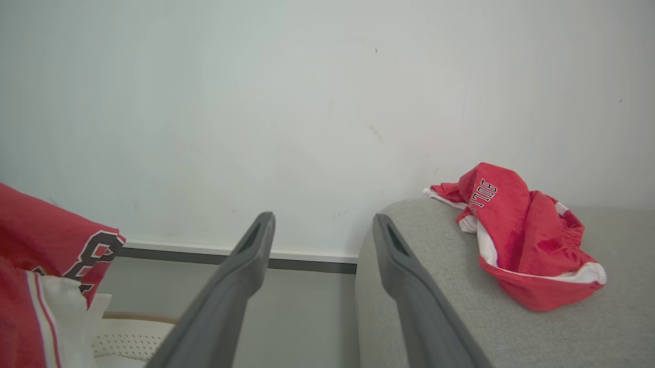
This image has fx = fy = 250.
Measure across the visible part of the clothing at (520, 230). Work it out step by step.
True span ≈ 20.7 cm
Opposite edges: (472, 169), (575, 301)
Span in pixels = √((575 - 472)² + (301 - 169)²) = 167 px
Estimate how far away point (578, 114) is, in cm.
52.2
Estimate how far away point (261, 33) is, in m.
0.483
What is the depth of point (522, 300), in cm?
24.6
